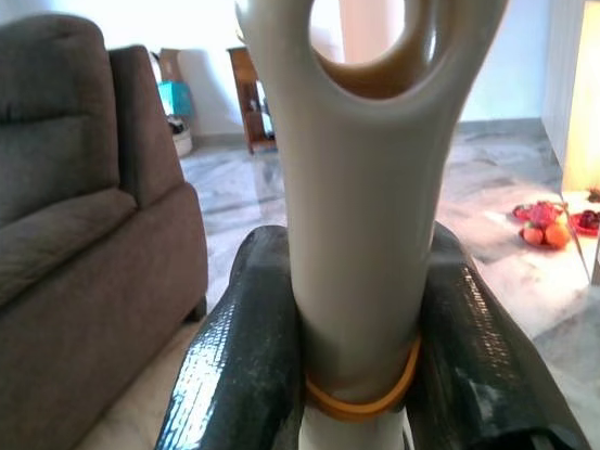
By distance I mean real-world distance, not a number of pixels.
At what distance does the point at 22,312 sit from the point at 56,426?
0.252m

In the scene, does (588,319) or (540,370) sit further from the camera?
(588,319)

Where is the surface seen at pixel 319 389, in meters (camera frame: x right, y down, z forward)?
(0.003, 0.026, 0.070)

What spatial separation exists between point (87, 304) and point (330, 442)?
98.2 centimetres

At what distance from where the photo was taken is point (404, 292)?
2.42 inches

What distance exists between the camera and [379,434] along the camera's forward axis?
79 millimetres

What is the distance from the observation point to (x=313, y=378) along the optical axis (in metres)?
0.070

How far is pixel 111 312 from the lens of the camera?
999 millimetres

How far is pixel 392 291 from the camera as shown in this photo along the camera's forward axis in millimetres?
61

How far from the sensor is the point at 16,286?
2.791ft

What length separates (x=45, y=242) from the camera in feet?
2.925

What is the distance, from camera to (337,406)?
0.227 feet

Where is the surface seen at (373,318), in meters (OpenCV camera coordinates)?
(0.011, 0.013, 0.063)

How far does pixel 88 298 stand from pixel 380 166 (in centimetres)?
100.4

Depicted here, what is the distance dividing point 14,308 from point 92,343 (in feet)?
0.571

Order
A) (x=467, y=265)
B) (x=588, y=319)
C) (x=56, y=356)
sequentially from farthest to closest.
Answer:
(x=588, y=319) > (x=56, y=356) > (x=467, y=265)

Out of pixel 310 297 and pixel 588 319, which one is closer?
pixel 310 297
